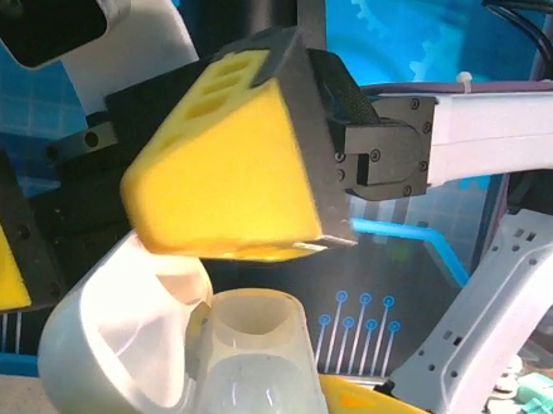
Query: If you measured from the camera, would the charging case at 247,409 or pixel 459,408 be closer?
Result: the charging case at 247,409
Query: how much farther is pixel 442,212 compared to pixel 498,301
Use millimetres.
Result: 330 mm
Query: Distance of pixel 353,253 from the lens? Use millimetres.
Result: 705 mm
